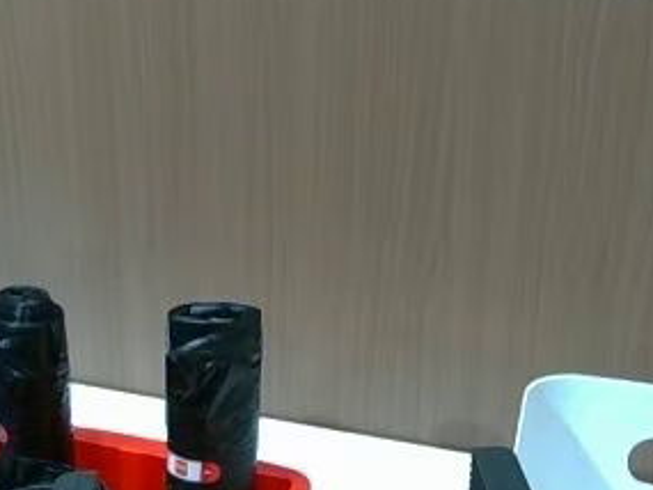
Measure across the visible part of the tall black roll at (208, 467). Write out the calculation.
Physical size ≈ 4.1 cm
Endpoints: (168, 467), (253, 467)
Apparent size = 253 − 168 = 85 px
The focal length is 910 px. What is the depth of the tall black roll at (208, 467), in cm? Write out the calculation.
Distance = focal length × physical size / apparent size = 910 × 4.1 / 85 = 43.9 cm
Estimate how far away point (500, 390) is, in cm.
59.3
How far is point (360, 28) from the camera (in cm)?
55.0
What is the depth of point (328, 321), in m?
0.617
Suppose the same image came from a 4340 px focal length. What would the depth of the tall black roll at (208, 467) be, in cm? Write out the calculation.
Distance = focal length × physical size / apparent size = 4340 × 4.1 / 85 = 209.3 cm
